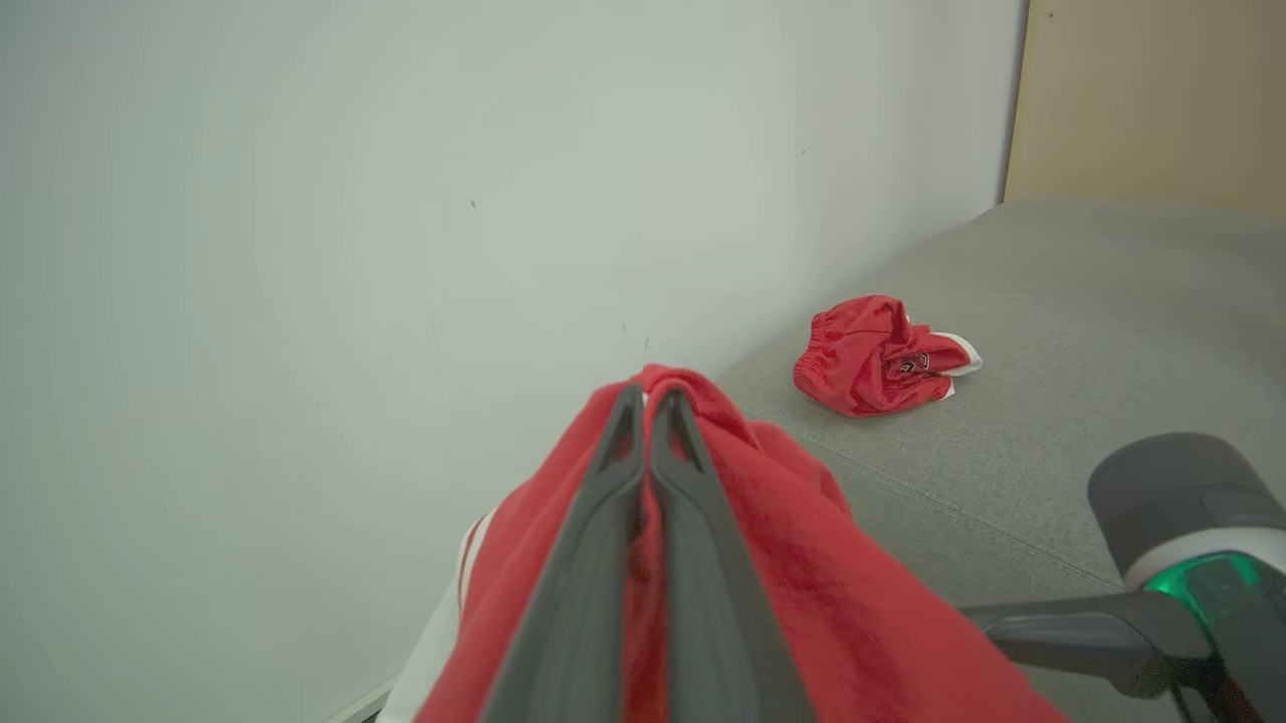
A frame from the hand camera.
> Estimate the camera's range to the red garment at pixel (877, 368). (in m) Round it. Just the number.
0.48
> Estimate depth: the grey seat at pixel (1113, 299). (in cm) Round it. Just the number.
59
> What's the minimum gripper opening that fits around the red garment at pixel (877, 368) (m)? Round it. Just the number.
0.15
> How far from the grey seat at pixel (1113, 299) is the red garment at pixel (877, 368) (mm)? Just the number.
387
